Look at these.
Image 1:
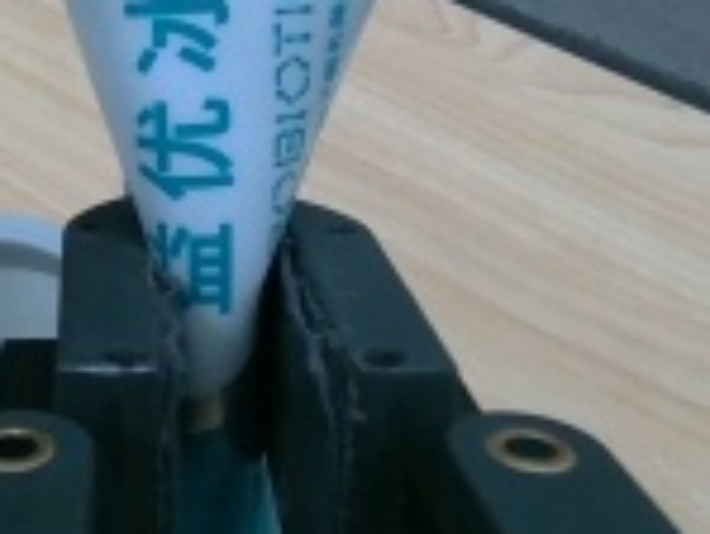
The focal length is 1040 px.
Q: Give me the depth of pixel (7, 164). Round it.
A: approximately 32cm
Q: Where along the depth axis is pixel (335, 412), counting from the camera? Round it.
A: approximately 8cm
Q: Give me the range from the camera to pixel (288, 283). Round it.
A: approximately 9cm
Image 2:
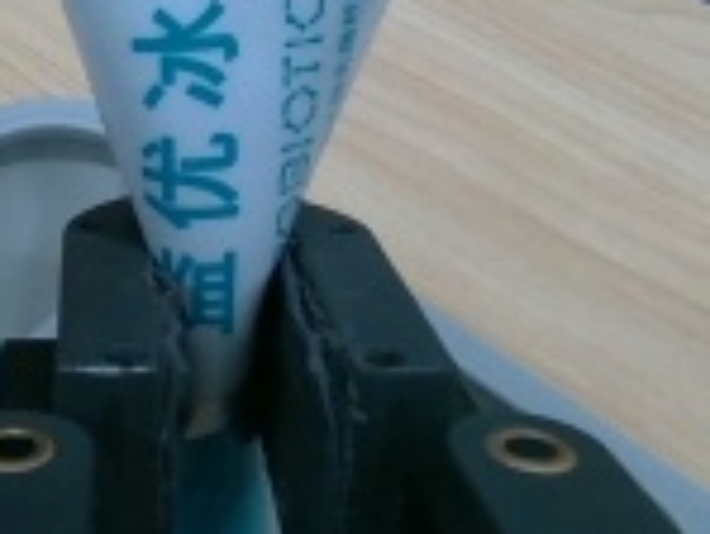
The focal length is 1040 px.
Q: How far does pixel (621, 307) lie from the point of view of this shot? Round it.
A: approximately 30cm
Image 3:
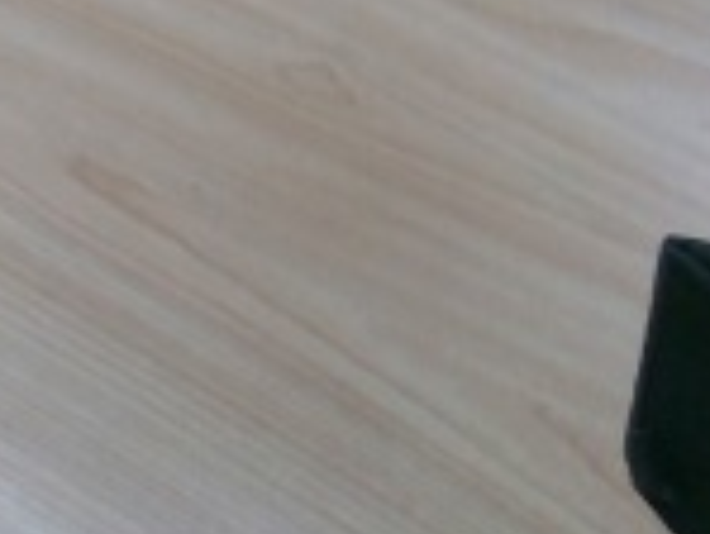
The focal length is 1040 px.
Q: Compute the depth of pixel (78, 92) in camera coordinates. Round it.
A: approximately 24cm
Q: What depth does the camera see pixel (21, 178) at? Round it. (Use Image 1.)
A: approximately 32cm
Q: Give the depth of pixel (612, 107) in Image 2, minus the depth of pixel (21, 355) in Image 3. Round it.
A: 14cm
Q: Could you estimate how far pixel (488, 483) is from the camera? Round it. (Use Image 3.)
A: approximately 23cm
